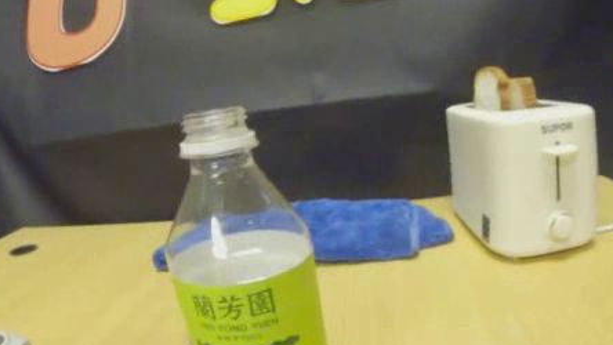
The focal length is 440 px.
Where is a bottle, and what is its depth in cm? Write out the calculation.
Pixel: (240, 258)
Opposite edges: (181, 310), (315, 280)
Span in pixels = √((315 − 181)² + (310 − 280)²) = 137 px
Actual span ≈ 5.7 cm
Distance from the camera = focal length × actual span ÷ span in pixels = 440 × 5.7 ÷ 137 = 18.3 cm
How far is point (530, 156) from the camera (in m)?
0.372
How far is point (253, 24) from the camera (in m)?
0.674
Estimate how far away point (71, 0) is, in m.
0.786
